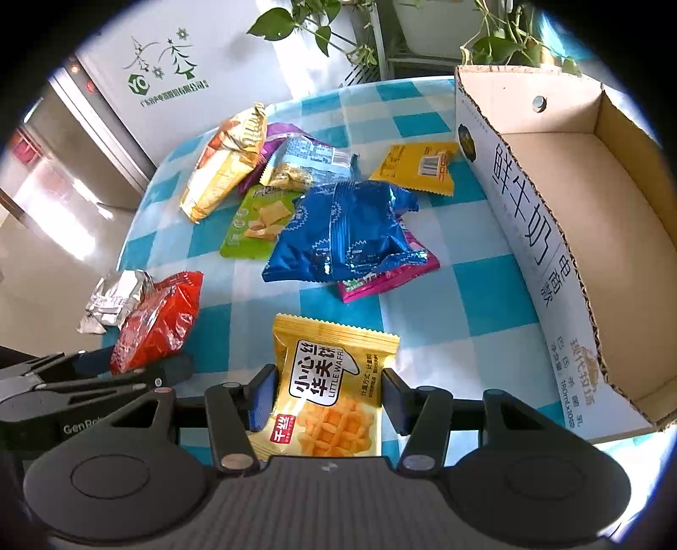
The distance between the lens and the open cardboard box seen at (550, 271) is six inches.
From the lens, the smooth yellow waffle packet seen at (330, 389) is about five inches away.
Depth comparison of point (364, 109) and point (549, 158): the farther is point (364, 109).
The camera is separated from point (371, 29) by eighteen inches.
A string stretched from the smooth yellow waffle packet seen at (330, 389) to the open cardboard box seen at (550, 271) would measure five inches.
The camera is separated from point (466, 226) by nine inches.
